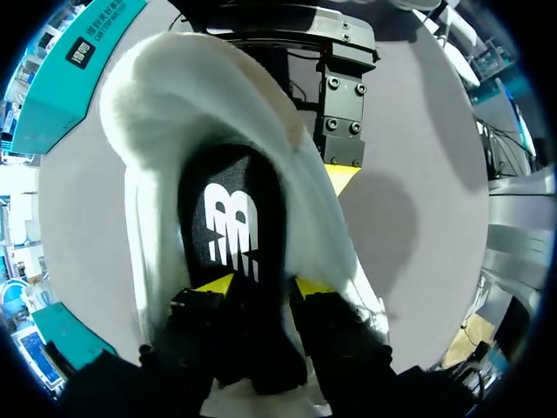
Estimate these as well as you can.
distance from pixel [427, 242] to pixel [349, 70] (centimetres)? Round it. 16
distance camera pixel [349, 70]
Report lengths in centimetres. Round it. 6
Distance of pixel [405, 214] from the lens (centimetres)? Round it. 13
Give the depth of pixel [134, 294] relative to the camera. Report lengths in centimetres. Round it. 15
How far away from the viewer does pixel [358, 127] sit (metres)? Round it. 0.07
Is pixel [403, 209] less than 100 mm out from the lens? no
